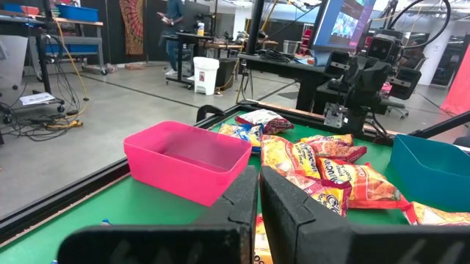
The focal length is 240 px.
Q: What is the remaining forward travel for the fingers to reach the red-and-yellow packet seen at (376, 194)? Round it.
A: 23 cm ahead.
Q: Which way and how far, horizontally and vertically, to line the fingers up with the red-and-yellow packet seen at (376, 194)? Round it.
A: 21 cm to the right and 17 cm down in the tool frame.
